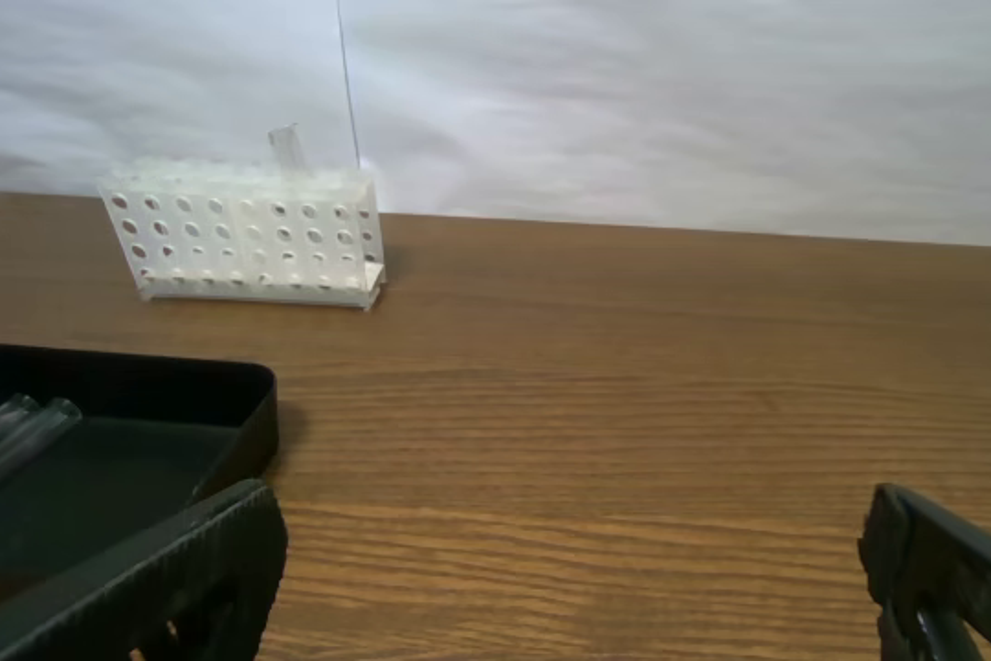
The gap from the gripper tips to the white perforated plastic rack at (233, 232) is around 43.0 centimetres.
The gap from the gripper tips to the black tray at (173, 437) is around 32.7 centimetres.
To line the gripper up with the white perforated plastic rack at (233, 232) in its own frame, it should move 25.3 centimetres left and 6.6 centimetres down.
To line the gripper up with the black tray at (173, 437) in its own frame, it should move 22.8 centimetres left and 13.6 centimetres down.
